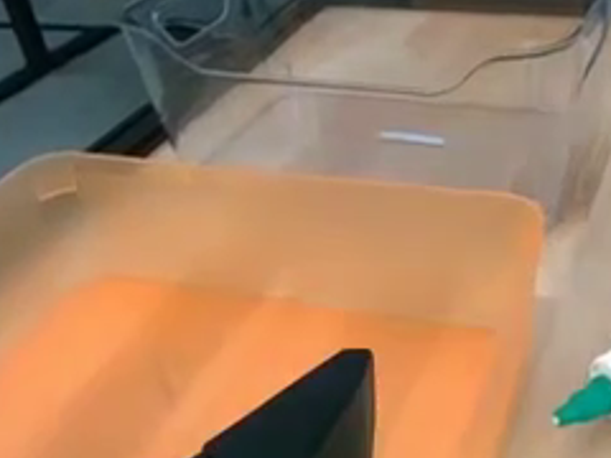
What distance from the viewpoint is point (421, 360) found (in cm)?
35.8

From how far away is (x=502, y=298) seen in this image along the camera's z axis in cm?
35.3

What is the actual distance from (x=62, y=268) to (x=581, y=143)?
30.3 cm

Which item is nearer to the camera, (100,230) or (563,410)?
(563,410)

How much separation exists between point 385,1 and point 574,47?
38.6cm

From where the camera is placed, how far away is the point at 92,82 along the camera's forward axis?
297.4 cm

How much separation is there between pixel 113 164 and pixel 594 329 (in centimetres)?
23.6

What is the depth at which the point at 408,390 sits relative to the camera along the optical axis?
0.34 m

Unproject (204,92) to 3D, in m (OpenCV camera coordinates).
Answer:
(-0.054, -0.076, 0.479)

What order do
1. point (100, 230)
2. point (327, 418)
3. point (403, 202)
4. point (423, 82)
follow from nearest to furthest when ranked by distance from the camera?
1. point (327, 418)
2. point (403, 202)
3. point (100, 230)
4. point (423, 82)

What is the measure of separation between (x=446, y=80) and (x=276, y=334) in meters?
0.28

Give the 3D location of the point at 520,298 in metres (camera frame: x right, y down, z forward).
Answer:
(0.091, 0.029, 0.337)

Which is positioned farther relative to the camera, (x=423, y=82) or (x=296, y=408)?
(x=423, y=82)

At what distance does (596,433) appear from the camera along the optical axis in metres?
0.31

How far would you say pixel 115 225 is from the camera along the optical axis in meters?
0.43

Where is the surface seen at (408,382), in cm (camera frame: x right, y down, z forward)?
(4.5, 6.6, 34.8)

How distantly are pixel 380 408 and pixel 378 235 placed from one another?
0.252 ft

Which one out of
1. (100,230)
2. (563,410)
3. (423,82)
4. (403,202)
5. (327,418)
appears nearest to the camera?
(327,418)

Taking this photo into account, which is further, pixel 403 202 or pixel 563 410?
pixel 403 202

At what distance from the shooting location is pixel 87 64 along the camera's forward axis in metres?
3.12

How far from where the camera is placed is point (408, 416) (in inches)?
13.10

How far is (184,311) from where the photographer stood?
1.363 ft

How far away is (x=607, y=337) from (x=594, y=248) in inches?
2.67
